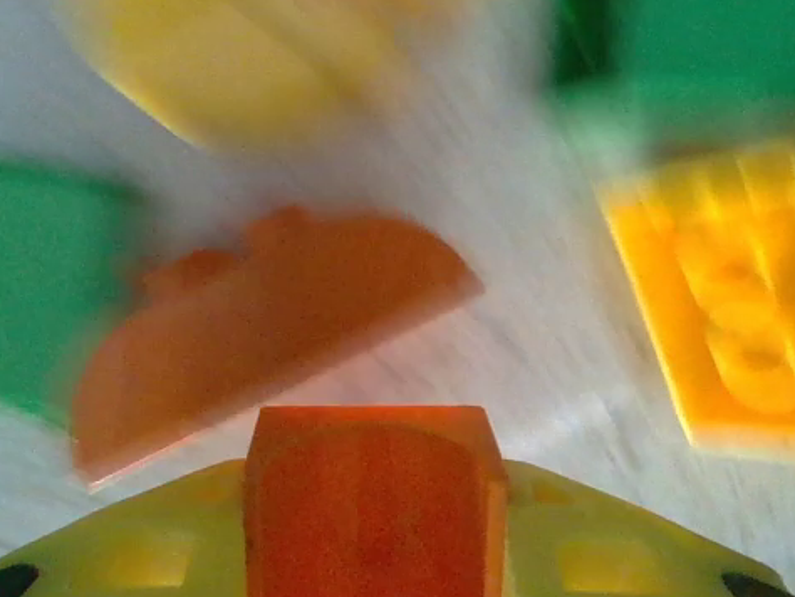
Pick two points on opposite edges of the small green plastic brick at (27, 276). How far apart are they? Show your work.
Physical span ≈ 3.9 cm
Edge pixels: (5, 402), (46, 169)
Span in the image = √((46 - 5)² + (402 - 169)²) = 237 px
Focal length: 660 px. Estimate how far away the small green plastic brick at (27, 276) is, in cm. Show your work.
Depth = focal length · physical span / span in the image = 660 · 3.9 / 237 = 10.9 cm
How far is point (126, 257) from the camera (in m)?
0.11
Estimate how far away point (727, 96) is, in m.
0.09
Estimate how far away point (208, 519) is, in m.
0.07
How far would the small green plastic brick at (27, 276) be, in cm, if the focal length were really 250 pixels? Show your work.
Depth = focal length · physical span / span in the image = 250 · 3.9 / 237 = 4.1 cm
